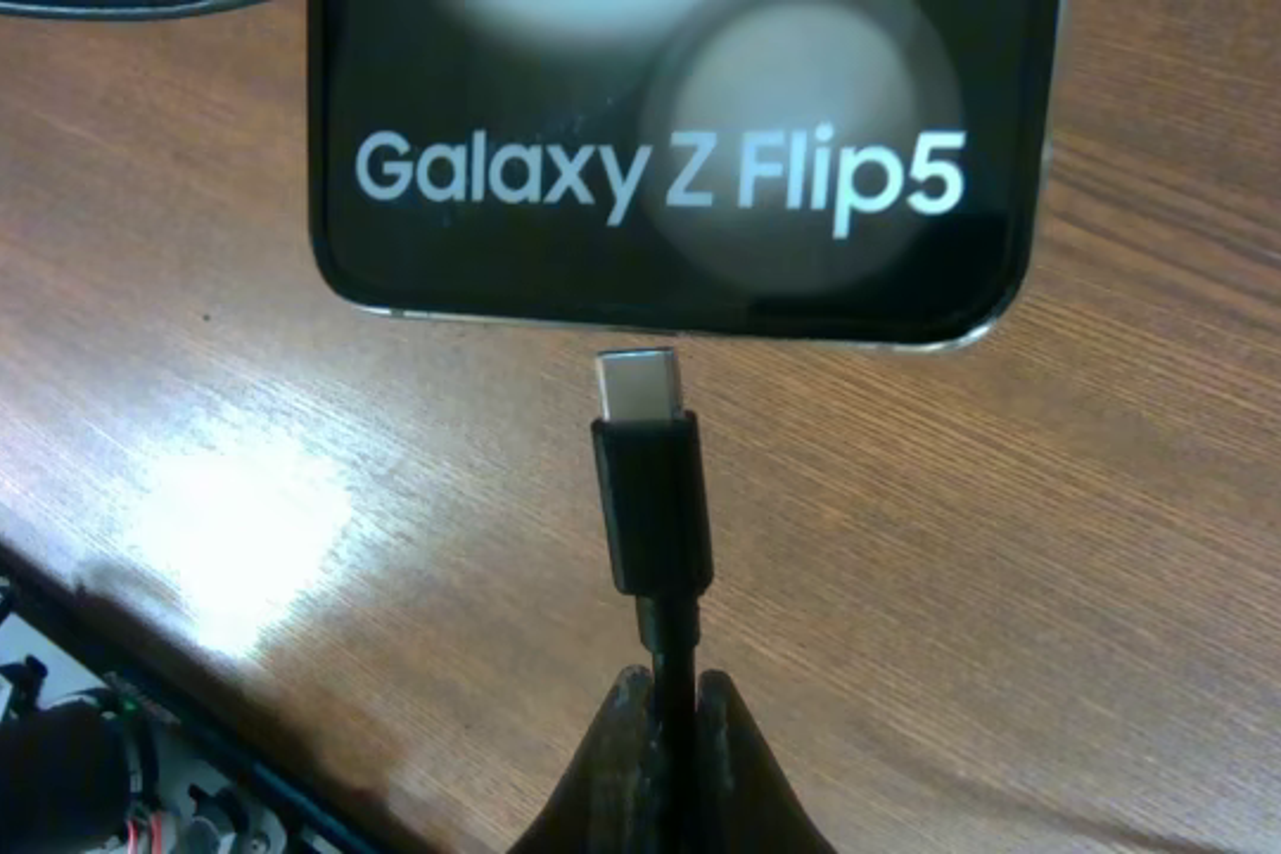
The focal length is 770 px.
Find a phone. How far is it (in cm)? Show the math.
Location: (727, 167)
Endpoints: (311, 173), (1042, 173)
Size in the image = 1042 - 311 = 731 px
Actual size ≈ 6.8 cm
Distance = focal length * actual size / size in the image = 770 * 6.8 / 731 = 7.2 cm
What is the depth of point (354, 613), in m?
0.336
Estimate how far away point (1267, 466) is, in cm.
24.0
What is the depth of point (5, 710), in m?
0.351
